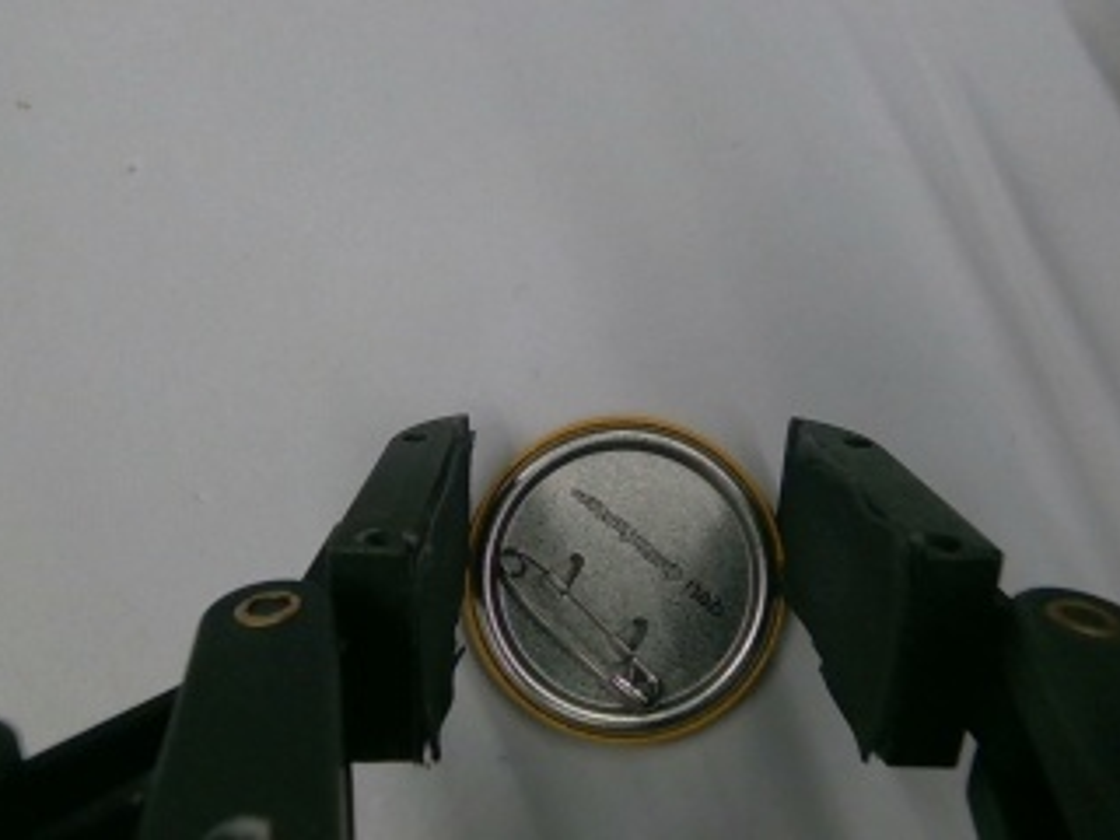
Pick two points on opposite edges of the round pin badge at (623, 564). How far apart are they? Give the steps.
Actual size ≈ 4.3 cm
Opposite edges: (623, 421), (623, 740)
Apparent size = 740 − 421 = 319 px
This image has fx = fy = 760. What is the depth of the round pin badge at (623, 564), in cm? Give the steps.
Depth = focal length × actual size / apparent size = 760 × 4.3 / 319 = 10.2 cm
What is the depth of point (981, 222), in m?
0.121
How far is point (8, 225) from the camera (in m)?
0.122
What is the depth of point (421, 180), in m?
0.124
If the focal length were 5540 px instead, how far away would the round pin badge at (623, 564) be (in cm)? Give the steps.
Depth = focal length × actual size / apparent size = 5540 × 4.3 / 319 = 74.7 cm
